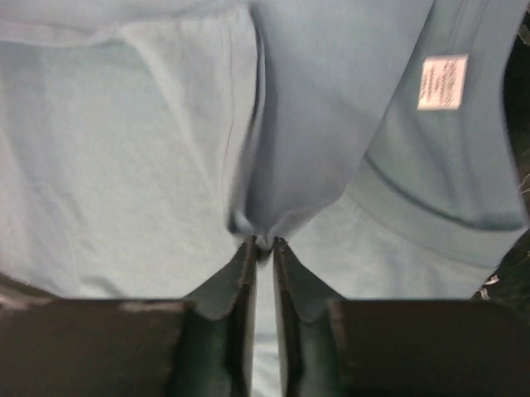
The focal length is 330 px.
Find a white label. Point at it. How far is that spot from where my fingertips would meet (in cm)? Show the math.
Where the fingertips would meet: pixel (264, 244), depth ≈ 14.9 cm
White label: pixel (444, 72), depth ≈ 17.6 cm
Ahead = object depth − fingertip depth = 17.6 − 14.9 = 2.7 cm
Right of the fingertips ≈ 9.8 cm
Down from the fingertips ≈ -9.0 cm
Distance = √(ahead² + right² + down²) = √(2.7² + 9.8² + (-9.0)²) = 13.6 cm
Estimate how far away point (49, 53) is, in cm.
33.8
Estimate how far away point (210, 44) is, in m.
0.236
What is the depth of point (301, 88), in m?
0.215
